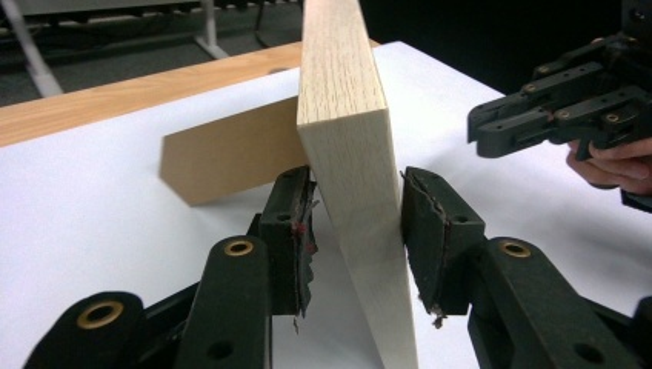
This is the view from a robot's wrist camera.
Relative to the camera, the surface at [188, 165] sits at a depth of 27.6 centimeters.
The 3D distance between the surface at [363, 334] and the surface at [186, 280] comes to 12.9 centimeters.
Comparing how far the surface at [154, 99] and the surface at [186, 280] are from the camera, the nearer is the surface at [186, 280].
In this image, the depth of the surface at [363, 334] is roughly 22.9 centimeters.
